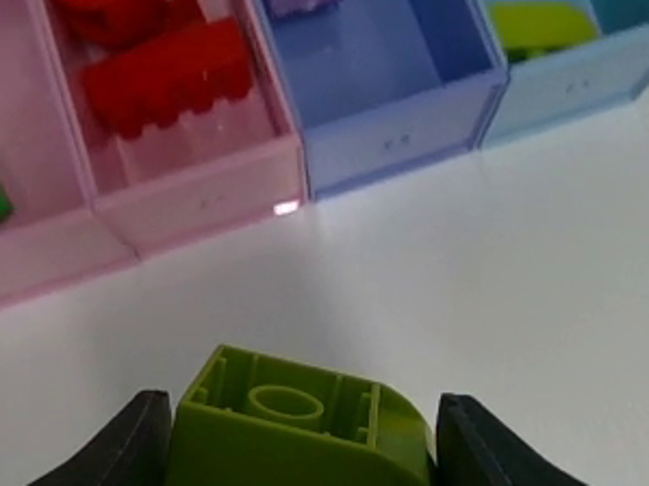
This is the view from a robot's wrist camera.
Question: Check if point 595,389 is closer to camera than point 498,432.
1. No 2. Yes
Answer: 1

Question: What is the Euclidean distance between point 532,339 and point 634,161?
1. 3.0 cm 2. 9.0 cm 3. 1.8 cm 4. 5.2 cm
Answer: 2

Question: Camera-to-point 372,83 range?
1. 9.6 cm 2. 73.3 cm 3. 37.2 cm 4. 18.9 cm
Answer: 3

